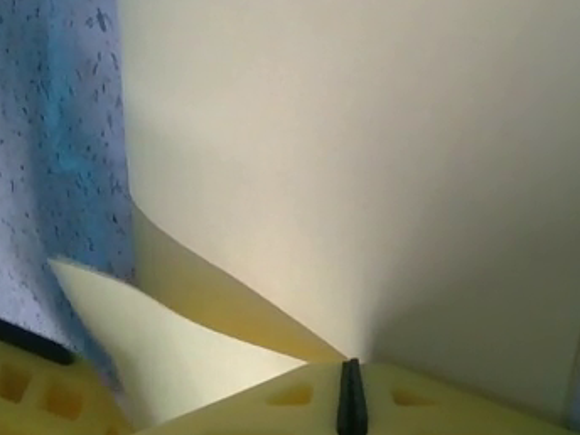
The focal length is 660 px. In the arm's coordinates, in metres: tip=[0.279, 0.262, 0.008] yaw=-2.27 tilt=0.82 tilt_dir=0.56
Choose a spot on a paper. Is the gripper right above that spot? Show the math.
Paper: at (177, 366)
Where the gripper would land: (371, 384)
Offset right in the picture ~ -0.053 m
Offset up in the picture ~ -0.018 m, ignoring height (the point only appears above the landing spot because of the viewpoint)
Picture right, in the arm's axes = (cos(yaw), sin(yaw)) = (cos(-2.27), sin(-2.27)) = (-0.644, -0.765)
Picture up, in the arm's axes = (-sin(yaw), cos(yaw)) = (0.765, -0.644)
Move = offset right * picture right + offset up * picture up = -0.053 * (-0.644, -0.765) + (-0.018) * (0.765, -0.644) = (0.020, 0.052) m
Goal = tip + move = (0.279, 0.262) + (0.020, 0.052) = (0.299, 0.314) m
Length of the move = sqrt(0.020**2 + 0.052**2) = 0.056 m
Lined up (within 0.02 m)? 0.056 >= 0.02, so no
